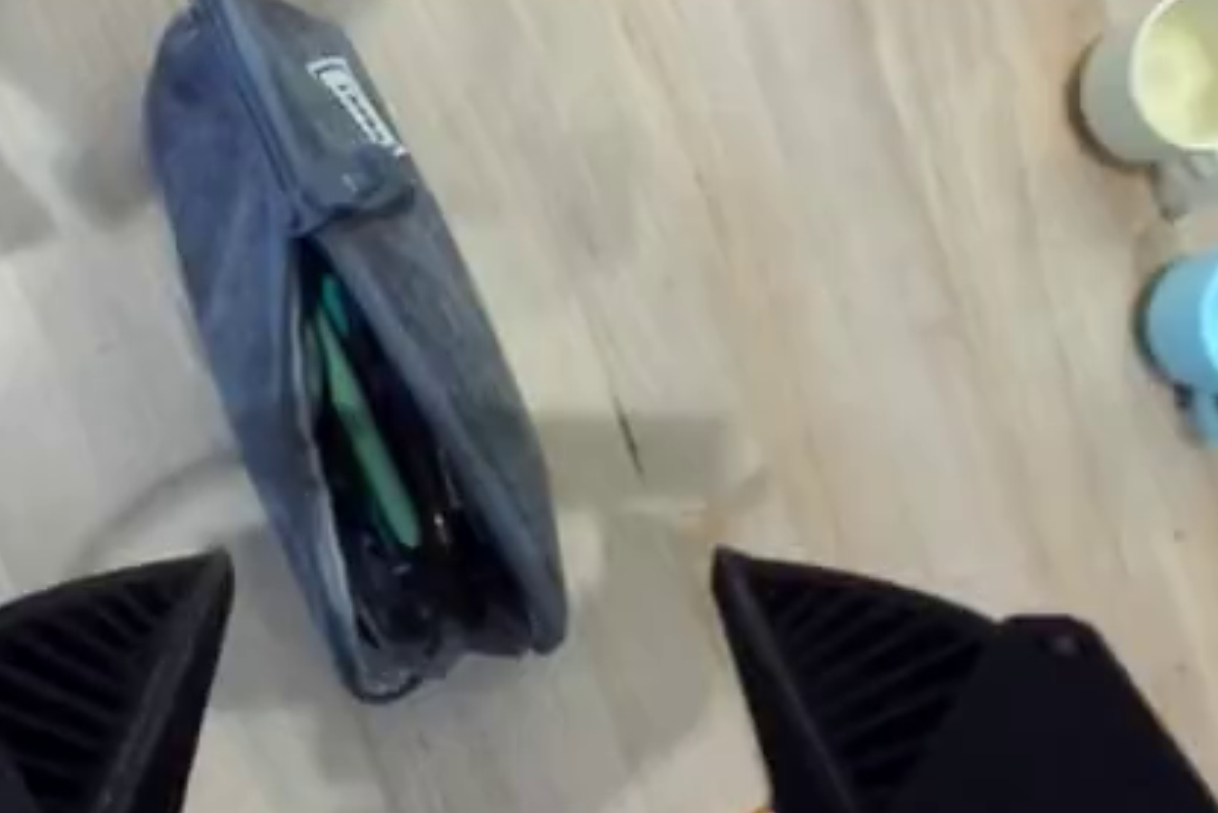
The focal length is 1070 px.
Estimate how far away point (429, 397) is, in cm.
29.8
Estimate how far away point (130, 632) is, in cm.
15.8
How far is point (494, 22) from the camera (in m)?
0.382
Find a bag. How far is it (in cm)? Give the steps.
Position in the image: (371, 438)
Opposite edges: (218, 384), (467, 279)
Size in pixels = √((467 - 218)² + (384 - 279)²) = 270 px
Real size ≈ 8.5 cm
Distance from the camera = focal length · real size / size in pixels = 1070 · 8.5 / 270 = 33.7 cm
